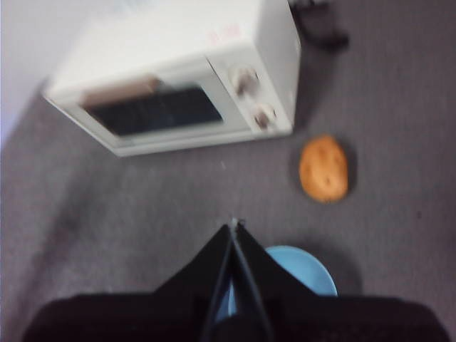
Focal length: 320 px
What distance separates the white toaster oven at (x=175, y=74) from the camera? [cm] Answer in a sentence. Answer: The distance between the lens and the white toaster oven at (x=175, y=74) is 42.3 centimetres.
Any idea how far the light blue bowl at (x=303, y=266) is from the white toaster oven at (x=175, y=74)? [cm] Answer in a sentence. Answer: A string stretched from the light blue bowl at (x=303, y=266) to the white toaster oven at (x=175, y=74) would measure 28.8 centimetres.
